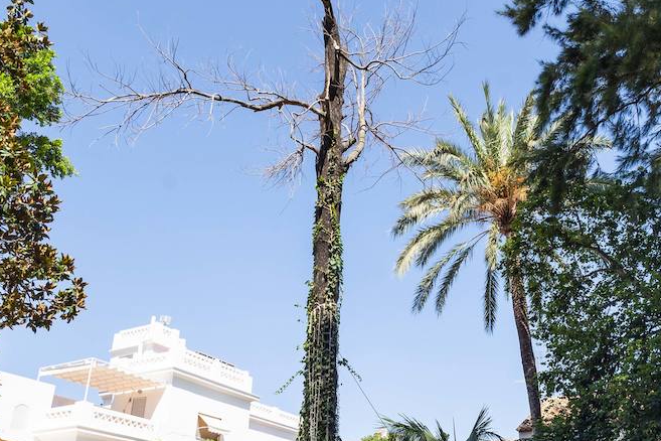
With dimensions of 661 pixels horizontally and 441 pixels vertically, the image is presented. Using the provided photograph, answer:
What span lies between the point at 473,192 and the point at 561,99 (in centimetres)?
829

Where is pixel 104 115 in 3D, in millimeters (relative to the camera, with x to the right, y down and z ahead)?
(-4329, -1955, 14198)

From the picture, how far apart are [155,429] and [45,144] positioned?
23.5 metres

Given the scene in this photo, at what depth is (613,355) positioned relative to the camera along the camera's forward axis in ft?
51.9

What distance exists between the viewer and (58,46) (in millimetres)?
13881

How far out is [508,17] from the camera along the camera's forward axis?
16980 millimetres

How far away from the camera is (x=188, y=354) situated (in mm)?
44517

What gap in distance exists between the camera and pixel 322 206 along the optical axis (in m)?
13.7

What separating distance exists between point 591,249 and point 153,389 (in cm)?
3278

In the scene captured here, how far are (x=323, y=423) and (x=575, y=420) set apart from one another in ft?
28.6

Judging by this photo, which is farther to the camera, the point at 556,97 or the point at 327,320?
the point at 556,97

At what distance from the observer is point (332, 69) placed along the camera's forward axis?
14654 millimetres

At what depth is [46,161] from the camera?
19684 millimetres

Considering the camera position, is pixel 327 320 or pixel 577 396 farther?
pixel 577 396

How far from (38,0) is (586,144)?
497 inches

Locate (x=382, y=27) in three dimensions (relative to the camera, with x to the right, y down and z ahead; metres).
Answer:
(1.16, -3.91, 14.64)

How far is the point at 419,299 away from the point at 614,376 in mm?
11106

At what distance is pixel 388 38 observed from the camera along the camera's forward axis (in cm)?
1476

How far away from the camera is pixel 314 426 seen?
11998mm

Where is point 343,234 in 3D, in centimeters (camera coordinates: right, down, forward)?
(31, 32, 1356)
